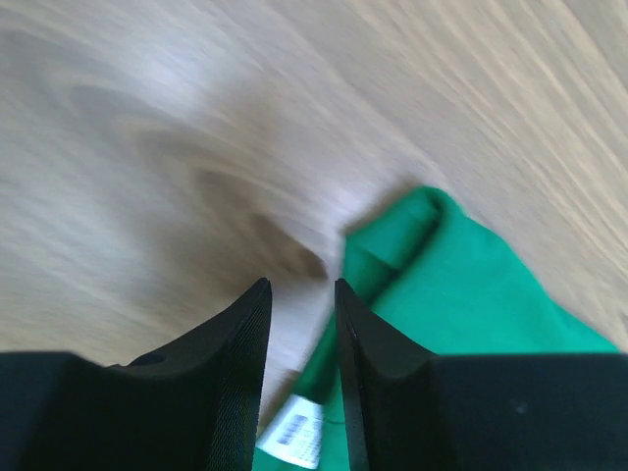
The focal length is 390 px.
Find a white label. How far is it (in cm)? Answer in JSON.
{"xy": [290, 439], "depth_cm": 16.5}
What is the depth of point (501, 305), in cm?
17.1
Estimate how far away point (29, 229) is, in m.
0.13
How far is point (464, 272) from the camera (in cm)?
15.6
